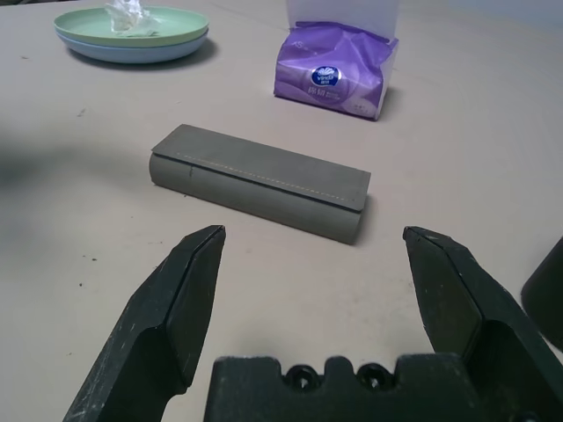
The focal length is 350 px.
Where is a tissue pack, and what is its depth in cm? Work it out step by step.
Location: (335, 77)
Edge pixels: (284, 41), (393, 61)
Apparent span = √((393 − 284)² + (61 − 41)²) = 111 px
True span ≈ 11.2 cm
Depth = focal length × true span ÷ apparent span = 350 × 11.2 ÷ 111 = 35.3 cm
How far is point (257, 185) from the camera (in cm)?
23.0
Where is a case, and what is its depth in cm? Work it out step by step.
Location: (259, 180)
Edge pixels: (152, 152), (365, 210)
Apparent span = √((365 − 152)² + (210 − 152)²) = 221 px
True span ≈ 14.8 cm
Depth = focal length × true span ÷ apparent span = 350 × 14.8 ÷ 221 = 23.4 cm
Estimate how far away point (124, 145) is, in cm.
28.8
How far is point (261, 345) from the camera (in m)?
0.169
